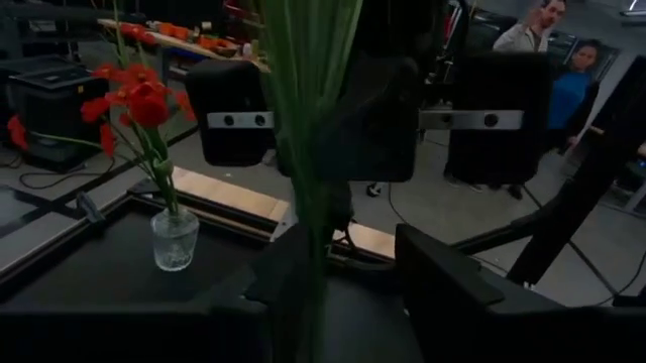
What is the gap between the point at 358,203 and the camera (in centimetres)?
257.6

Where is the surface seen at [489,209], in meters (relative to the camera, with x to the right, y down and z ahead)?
(1.546, 0.236, 3.067)

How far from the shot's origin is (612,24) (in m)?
4.032

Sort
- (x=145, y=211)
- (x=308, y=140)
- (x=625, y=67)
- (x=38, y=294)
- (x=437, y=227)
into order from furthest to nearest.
1. (x=625, y=67)
2. (x=437, y=227)
3. (x=145, y=211)
4. (x=38, y=294)
5. (x=308, y=140)

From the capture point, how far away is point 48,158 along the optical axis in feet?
6.621

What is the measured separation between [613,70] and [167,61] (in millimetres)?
5285

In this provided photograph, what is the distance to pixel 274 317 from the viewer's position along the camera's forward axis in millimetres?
61

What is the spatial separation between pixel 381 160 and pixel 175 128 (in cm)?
329.3

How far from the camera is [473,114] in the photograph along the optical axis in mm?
161

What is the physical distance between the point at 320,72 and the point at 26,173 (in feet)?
8.472

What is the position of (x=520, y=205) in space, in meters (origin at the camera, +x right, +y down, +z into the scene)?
(2.002, 0.215, 3.326)

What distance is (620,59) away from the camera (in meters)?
4.093

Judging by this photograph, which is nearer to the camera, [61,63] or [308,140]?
[308,140]

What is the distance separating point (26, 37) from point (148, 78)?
3547 mm

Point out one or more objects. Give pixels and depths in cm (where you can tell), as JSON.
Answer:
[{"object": "table", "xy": [106, 264], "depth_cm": 49.7}, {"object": "stems", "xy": [307, 171], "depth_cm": 11.4}, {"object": "glass vase", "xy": [175, 238]}]

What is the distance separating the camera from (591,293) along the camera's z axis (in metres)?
2.293

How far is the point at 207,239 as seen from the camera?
0.599 m

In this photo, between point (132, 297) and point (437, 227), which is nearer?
point (132, 297)
